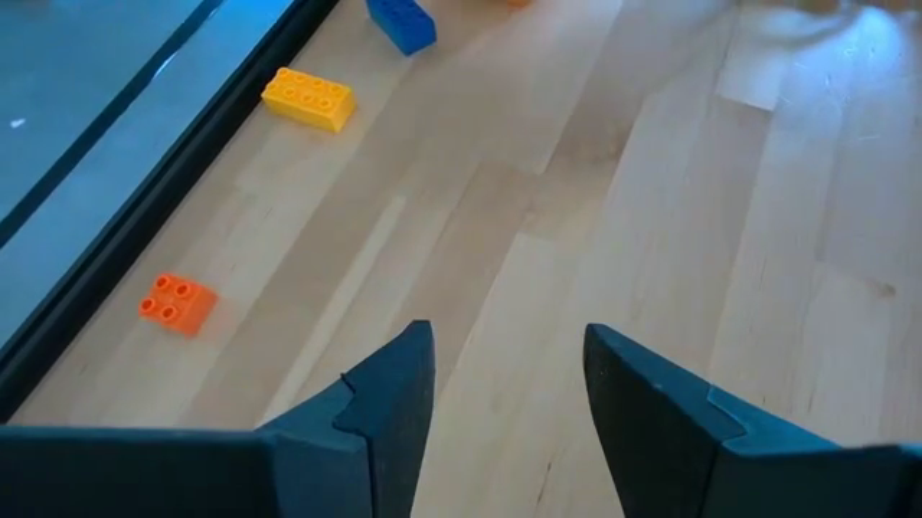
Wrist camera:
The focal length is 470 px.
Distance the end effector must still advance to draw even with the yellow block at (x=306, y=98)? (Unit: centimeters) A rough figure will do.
29
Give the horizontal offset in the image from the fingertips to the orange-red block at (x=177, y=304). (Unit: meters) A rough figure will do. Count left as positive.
0.20
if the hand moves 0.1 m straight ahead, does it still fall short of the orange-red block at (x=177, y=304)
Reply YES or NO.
YES
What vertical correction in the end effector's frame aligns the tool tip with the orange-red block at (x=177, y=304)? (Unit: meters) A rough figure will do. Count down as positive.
0.07
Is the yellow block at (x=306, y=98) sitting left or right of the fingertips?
left
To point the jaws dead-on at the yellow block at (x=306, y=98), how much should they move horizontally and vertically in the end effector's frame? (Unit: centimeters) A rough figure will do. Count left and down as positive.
(14, -5)
